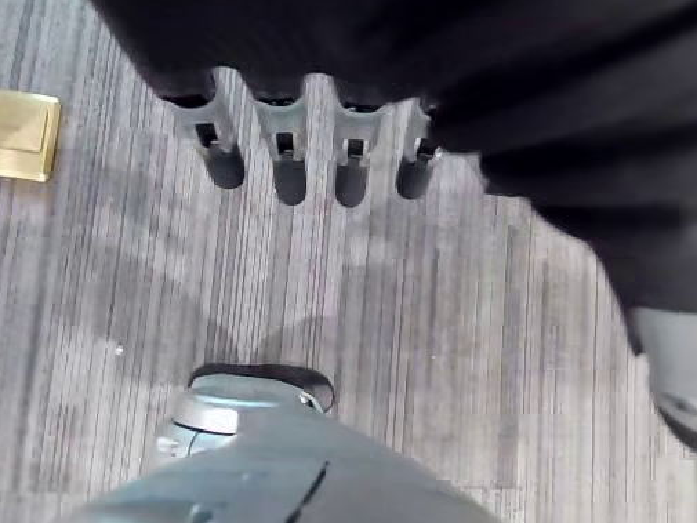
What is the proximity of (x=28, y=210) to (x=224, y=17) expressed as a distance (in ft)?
2.04

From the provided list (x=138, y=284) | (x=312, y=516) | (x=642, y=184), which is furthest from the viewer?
(x=138, y=284)

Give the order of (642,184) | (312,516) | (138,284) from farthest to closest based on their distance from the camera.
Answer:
(138,284), (312,516), (642,184)

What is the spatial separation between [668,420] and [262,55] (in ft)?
0.42

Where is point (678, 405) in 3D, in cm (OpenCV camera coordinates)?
(7.6, 3.3, 10.1)

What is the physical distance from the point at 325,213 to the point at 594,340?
17.64 inches

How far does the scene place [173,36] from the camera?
0.08 metres

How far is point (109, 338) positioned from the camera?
1.821 ft

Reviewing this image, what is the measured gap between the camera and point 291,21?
69 millimetres

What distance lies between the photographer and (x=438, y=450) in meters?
0.60

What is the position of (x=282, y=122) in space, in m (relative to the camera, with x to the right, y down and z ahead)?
(-0.022, -0.045, 0.142)

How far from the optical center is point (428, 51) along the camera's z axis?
64 mm

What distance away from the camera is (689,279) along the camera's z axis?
7.1 centimetres

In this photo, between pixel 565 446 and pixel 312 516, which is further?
pixel 565 446

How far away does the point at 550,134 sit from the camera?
0.07m

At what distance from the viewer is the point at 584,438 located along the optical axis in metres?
0.65

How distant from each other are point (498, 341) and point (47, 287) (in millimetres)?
621

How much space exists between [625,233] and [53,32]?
723mm

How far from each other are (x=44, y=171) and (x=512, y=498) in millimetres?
784

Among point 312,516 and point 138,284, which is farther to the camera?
point 138,284

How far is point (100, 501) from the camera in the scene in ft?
0.49

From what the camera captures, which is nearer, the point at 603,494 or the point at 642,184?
the point at 642,184

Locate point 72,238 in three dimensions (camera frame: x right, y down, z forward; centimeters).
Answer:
(-36.2, -3.0, 55.9)
